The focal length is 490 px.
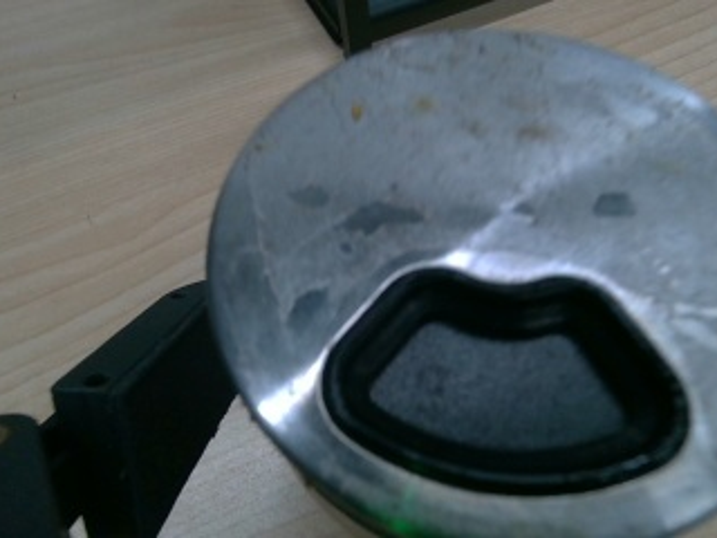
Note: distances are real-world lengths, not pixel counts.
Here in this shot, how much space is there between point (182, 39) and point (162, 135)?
0.057 meters

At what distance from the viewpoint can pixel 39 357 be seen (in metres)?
0.150

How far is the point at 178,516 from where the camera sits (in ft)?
0.404

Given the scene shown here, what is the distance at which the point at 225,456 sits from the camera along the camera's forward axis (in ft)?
0.425

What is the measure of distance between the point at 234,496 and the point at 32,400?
0.067 meters

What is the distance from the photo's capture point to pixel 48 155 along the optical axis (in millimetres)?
195

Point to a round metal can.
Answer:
[505,169]

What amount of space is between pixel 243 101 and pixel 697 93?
18.2cm

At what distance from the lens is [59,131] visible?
0.661 ft

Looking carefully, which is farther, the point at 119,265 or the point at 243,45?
the point at 243,45

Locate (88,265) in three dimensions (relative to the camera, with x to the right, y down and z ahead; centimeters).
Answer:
(-8.9, -0.1, 16.8)

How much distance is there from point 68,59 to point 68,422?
8.38 inches

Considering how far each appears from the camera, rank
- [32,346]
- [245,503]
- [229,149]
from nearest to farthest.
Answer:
1. [245,503]
2. [32,346]
3. [229,149]

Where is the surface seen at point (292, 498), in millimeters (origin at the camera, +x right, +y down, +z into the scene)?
(-16, 57, 122)

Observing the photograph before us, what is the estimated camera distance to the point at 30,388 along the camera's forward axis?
0.476ft

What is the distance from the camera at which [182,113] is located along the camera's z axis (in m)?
0.204

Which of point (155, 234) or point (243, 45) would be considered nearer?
point (155, 234)

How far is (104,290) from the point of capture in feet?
0.535
